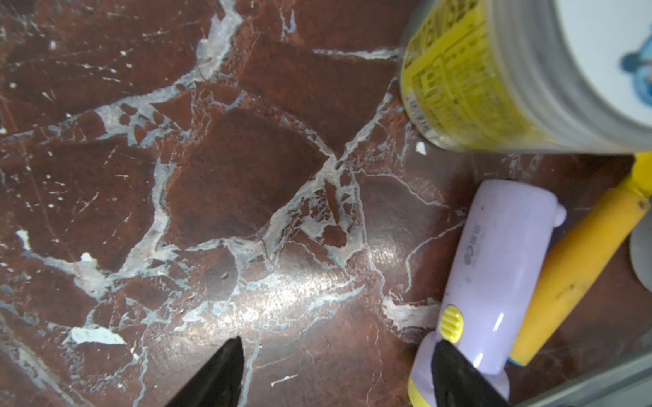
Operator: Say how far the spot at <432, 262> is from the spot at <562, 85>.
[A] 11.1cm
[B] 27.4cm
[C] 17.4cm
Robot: [A] 11.1cm
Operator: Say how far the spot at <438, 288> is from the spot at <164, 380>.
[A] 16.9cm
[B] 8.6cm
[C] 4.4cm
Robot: [A] 16.9cm
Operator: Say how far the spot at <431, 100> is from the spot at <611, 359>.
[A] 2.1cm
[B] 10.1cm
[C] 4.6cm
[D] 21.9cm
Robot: [D] 21.9cm
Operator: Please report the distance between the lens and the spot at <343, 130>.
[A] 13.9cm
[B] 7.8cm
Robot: [A] 13.9cm
